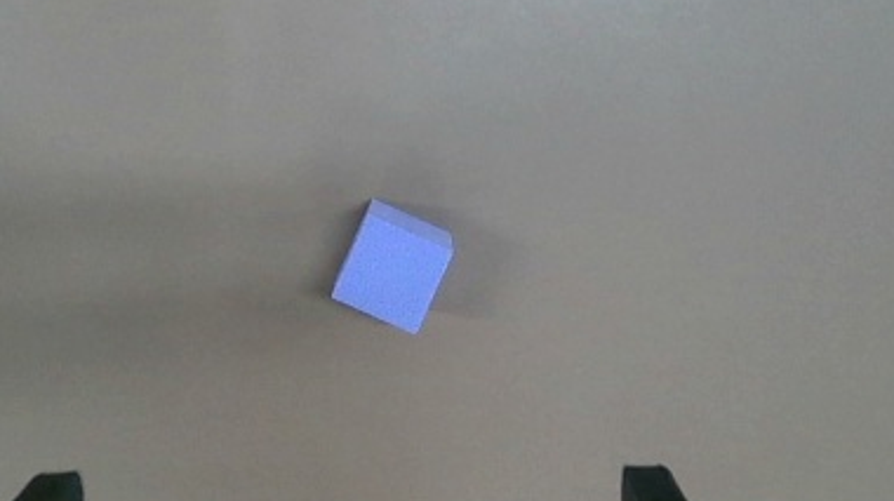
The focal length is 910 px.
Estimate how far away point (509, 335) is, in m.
0.645
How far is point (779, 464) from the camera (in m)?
0.655
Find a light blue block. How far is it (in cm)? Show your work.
Pixel: (396, 266)
Endpoints: (373, 316), (416, 220)
Apparent size = √((416 − 373)² + (316 − 220)²) = 105 px
True size ≈ 6.8 cm
Depth = focal length × true size / apparent size = 910 × 6.8 / 105 = 58.9 cm
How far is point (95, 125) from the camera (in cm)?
62.8
